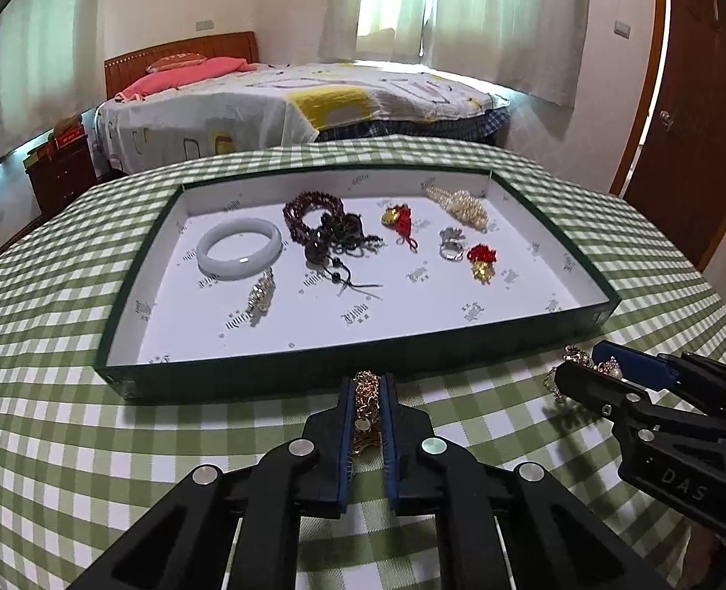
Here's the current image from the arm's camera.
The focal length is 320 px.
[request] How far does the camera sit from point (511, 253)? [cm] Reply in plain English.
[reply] Point (511, 253) sits 26 centimetres from the camera.
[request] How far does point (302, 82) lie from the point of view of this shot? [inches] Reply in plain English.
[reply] Measured from the camera, point (302, 82) is 26 inches away.
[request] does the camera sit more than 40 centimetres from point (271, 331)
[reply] No.
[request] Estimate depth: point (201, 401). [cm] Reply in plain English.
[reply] The depth of point (201, 401) is 14 centimetres.
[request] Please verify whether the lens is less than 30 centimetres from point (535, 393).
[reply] Yes.
